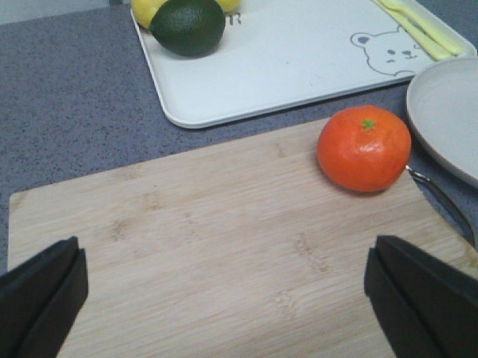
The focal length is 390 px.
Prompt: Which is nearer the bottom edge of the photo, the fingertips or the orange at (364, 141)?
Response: The fingertips are nearer the bottom of the photo than the orange at (364, 141).

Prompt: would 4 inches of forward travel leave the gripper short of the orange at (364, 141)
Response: Yes

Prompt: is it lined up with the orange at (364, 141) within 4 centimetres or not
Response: No

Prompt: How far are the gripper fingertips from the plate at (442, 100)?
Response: The plate at (442, 100) is 40 centimetres away.

